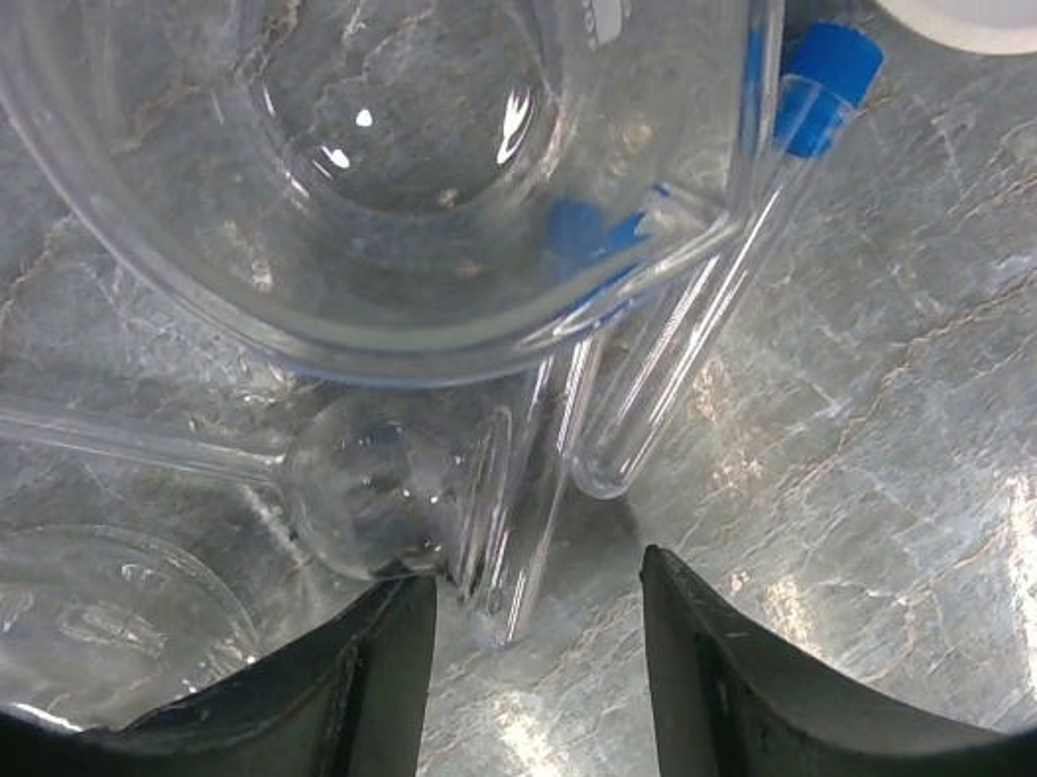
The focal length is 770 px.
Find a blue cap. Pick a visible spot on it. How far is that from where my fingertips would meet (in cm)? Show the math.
Where the fingertips would meet: at (537, 571), depth ≈ 14.9 cm
Blue cap: at (839, 59), depth ≈ 11.7 cm
Ahead = object depth - fingertip depth = 11.7 - 14.9 = -3.2 cm
Right of the fingertips ≈ 4.7 cm
Down from the fingertips ≈ -8.2 cm
Straight-line distance = sqrt(ahead^2 + right^2 + down^2) = sqrt((-3.2)^2 + 4.7^2 + (-8.2)^2) = 10.0 cm
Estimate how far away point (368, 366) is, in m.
0.131
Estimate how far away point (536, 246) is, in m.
0.130
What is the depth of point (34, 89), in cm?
11.1
